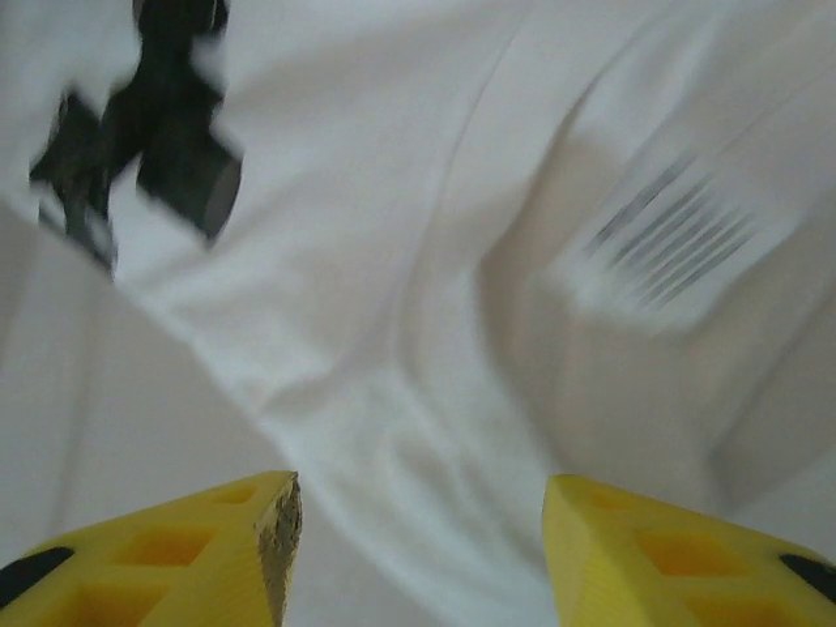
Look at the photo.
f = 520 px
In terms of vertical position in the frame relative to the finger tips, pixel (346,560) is further down.
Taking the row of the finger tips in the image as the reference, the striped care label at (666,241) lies above it.
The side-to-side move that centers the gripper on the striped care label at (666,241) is 6.2 centimetres right.
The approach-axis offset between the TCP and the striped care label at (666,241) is 5.6 centimetres.
